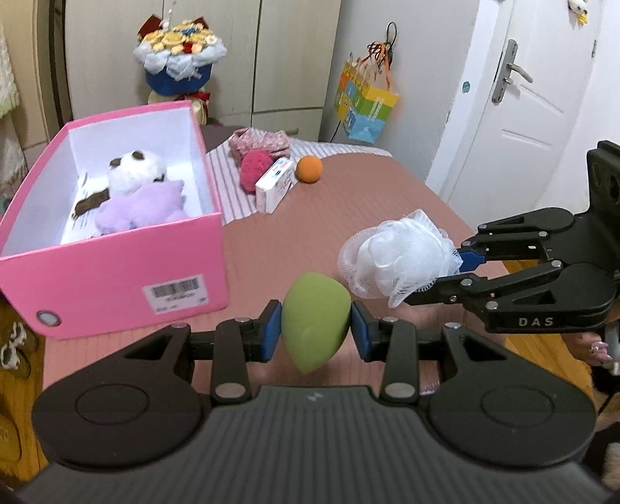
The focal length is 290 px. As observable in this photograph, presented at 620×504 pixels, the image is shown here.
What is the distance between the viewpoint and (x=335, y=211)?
1.286 feet

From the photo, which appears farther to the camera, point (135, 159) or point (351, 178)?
point (351, 178)

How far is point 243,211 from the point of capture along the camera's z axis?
361 millimetres

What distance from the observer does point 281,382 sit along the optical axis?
20.6 centimetres

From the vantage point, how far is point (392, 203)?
43.5cm

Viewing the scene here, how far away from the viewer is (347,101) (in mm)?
908

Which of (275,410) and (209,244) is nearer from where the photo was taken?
(275,410)

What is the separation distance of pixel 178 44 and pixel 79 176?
46.7cm

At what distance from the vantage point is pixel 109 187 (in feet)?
1.006

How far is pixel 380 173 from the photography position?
50.7cm

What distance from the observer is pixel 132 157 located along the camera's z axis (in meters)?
0.297

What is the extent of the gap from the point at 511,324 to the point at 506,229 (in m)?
0.100

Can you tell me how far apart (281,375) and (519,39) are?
1.026m

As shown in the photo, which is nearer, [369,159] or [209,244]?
[209,244]

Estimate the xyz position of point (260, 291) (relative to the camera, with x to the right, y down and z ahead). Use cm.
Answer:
(-5.1, 5.0, 27.5)

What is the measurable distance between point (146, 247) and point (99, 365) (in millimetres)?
125

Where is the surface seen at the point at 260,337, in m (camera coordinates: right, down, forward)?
(-0.021, 0.039, 0.108)
